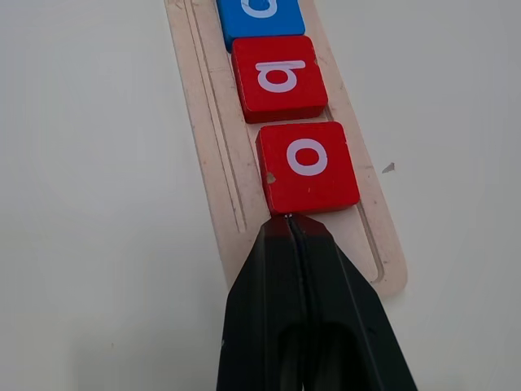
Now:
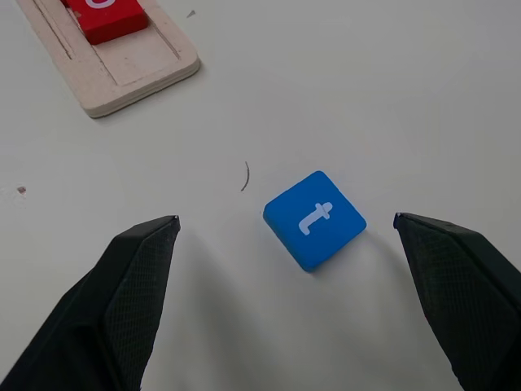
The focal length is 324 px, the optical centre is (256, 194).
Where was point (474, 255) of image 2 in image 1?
on the gripper
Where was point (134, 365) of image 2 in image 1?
on the gripper
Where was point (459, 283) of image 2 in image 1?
on the gripper
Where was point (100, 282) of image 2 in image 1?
on the gripper
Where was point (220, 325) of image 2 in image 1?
out of view
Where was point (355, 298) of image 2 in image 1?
out of view
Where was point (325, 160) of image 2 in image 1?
out of view
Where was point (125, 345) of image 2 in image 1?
on the gripper
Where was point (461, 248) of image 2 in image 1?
on the gripper
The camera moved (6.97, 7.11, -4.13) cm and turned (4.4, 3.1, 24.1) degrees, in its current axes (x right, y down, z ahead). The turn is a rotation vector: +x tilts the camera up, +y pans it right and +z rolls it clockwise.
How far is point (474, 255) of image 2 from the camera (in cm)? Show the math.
In image 1: it moves with the camera, so can't triangulate
Estimated depth ≈ 6.8 cm
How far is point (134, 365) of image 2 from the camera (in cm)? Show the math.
In image 1: it moves with the camera, so can't triangulate
Estimated depth ≈ 6.7 cm
